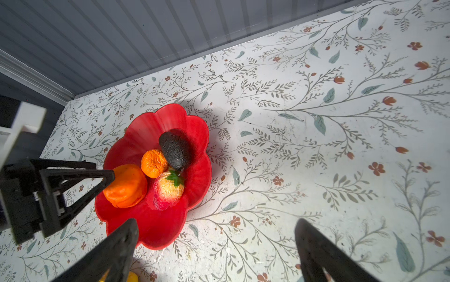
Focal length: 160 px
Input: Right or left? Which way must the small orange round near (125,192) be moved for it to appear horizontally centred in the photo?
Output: right
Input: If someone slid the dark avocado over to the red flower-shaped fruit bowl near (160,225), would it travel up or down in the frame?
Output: down
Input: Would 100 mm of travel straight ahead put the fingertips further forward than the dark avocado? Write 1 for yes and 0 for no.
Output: 0
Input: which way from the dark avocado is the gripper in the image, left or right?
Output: right
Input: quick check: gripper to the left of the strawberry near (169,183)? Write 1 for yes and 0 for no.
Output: 0
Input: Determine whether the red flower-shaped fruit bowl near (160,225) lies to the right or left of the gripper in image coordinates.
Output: left
